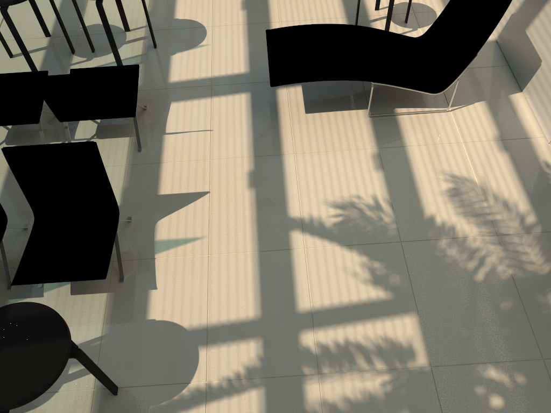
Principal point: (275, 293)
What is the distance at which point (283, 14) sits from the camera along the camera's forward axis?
580cm

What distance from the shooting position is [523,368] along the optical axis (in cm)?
340

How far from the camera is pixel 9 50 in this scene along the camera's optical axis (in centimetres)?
548

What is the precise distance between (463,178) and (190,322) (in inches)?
111

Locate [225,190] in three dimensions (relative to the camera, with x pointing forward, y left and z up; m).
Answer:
(4.36, 0.46, 0.96)

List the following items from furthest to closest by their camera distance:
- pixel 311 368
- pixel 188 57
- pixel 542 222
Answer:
pixel 188 57 → pixel 542 222 → pixel 311 368

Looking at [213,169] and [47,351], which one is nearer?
[47,351]

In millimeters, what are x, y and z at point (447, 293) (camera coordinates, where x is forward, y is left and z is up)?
(3725, -1369, -1)

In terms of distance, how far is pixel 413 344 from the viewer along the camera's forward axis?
11.5ft

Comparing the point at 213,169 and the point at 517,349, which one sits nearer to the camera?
the point at 517,349

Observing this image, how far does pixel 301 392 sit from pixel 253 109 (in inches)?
122

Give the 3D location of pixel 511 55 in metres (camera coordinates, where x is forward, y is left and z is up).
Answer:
(5.10, -2.57, 2.59)

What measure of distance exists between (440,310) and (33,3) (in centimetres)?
561

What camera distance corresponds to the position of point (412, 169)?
4412mm

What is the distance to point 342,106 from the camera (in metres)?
4.90

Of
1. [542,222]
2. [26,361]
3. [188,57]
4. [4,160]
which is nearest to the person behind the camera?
[26,361]

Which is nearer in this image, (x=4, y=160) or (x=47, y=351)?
(x=47, y=351)

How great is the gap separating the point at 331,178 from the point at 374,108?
1090 mm

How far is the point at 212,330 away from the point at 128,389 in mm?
747

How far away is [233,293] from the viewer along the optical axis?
3.79 meters

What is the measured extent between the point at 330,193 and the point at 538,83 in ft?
8.08

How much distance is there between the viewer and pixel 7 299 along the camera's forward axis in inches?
151

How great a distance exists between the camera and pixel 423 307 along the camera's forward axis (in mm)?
3670
